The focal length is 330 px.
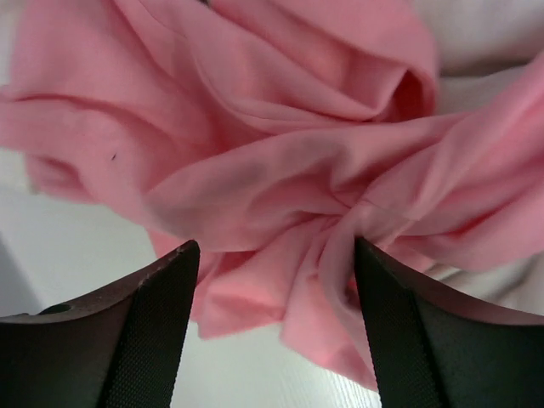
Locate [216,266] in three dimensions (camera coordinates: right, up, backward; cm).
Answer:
(-3.1, -3.2, -17.3)

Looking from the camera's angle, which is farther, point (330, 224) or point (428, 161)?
point (330, 224)

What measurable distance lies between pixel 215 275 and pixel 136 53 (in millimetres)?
112

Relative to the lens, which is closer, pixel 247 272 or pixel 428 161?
pixel 428 161

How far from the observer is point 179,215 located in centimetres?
15.5

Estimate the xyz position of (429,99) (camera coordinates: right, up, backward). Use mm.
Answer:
(63, 44, -136)

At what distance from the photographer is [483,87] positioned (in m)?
0.14

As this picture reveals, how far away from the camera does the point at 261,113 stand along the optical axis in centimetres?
13.8

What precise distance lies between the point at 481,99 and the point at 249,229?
114 millimetres

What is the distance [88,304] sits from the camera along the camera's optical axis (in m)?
0.08

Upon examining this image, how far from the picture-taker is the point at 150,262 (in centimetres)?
21.2

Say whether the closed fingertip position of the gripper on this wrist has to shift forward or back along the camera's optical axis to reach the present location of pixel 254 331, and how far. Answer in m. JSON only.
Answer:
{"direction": "forward", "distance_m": 0.075}

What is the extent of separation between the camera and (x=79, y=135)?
0.15m

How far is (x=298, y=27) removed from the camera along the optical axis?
0.13m

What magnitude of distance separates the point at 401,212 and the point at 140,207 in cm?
11.8

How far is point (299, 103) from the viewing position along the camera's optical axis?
0.14 m

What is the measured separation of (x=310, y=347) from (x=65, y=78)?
177 mm

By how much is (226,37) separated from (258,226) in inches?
3.20

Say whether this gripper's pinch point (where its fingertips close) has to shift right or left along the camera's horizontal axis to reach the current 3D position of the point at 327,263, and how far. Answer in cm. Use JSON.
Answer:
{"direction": "right", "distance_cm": 2.3}

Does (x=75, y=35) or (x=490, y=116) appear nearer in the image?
(x=490, y=116)

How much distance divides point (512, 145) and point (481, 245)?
38 mm

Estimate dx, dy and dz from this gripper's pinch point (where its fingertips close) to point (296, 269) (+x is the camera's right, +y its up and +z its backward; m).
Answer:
(0.011, -0.012, -0.008)

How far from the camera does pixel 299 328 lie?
0.558 feet

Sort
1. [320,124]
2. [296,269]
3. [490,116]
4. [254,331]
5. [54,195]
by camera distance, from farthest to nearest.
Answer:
[254,331] > [54,195] > [296,269] > [320,124] > [490,116]

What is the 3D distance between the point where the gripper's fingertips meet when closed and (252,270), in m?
0.02

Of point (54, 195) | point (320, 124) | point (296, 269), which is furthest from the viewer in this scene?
point (54, 195)

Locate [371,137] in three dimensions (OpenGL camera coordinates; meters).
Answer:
(0.036, 0.026, -0.127)
